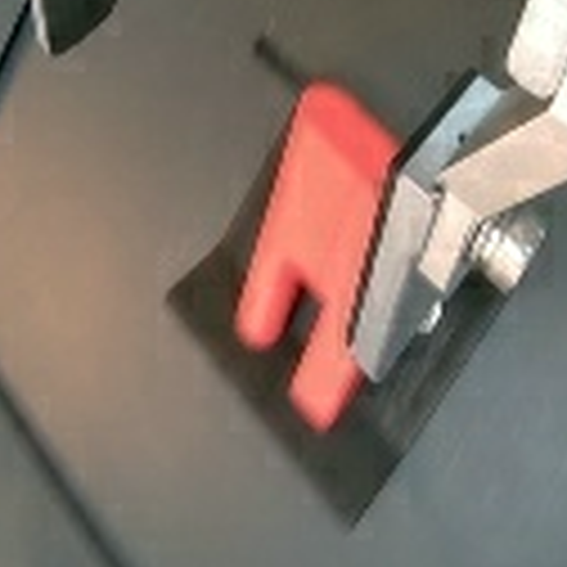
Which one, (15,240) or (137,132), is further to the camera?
(15,240)

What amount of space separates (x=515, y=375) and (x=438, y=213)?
229 millimetres

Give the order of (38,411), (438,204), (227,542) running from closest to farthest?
(438,204) < (227,542) < (38,411)

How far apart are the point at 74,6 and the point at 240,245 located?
21.2 centimetres

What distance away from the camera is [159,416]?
0.38 metres

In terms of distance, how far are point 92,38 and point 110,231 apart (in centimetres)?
8.6

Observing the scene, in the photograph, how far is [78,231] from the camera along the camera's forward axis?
400mm

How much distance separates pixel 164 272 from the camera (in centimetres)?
38.2

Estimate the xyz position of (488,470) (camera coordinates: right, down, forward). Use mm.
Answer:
(90, 63, 329)

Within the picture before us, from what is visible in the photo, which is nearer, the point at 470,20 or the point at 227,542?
the point at 470,20

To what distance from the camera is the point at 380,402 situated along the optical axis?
337mm

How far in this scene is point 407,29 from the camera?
1.119ft

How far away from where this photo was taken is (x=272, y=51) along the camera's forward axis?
0.946 ft

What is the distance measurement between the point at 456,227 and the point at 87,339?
1.047 ft

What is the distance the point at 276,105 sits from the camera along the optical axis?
36.1 cm

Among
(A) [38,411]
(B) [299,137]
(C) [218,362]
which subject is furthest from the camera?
(A) [38,411]

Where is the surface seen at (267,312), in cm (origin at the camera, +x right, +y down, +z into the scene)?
(-0.8, 1.0, 32.5)

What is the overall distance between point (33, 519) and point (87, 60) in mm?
202

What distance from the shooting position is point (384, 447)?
33.3 centimetres

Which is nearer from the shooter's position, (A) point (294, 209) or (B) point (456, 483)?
(A) point (294, 209)

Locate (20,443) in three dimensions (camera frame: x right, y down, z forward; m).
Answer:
(-0.157, 0.072, 0.402)

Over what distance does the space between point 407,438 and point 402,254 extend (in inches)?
8.84

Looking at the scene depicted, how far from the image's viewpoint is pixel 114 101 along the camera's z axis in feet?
1.28
